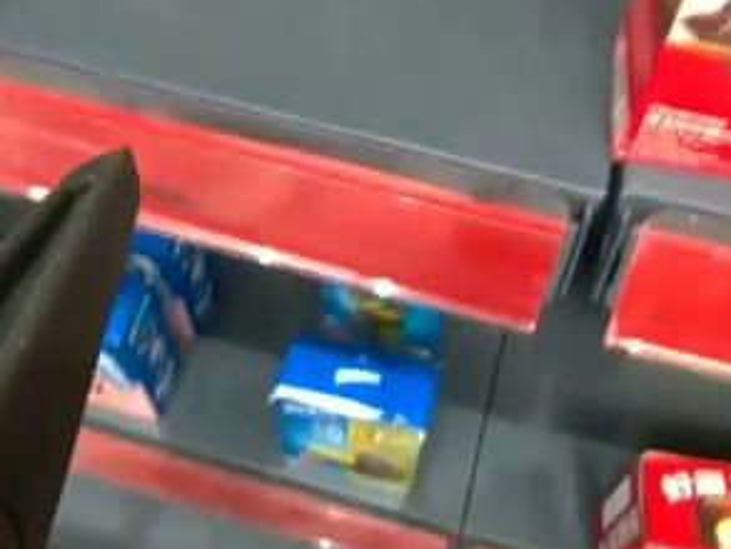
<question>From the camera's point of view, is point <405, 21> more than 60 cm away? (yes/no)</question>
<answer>no</answer>
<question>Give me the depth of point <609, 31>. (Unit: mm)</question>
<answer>271</answer>
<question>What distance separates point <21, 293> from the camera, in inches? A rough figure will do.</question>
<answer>4</answer>
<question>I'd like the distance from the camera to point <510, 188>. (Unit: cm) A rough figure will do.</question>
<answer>24</answer>
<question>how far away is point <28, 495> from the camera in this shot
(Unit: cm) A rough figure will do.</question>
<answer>9</answer>
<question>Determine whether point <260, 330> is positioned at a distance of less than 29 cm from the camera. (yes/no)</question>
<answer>no</answer>
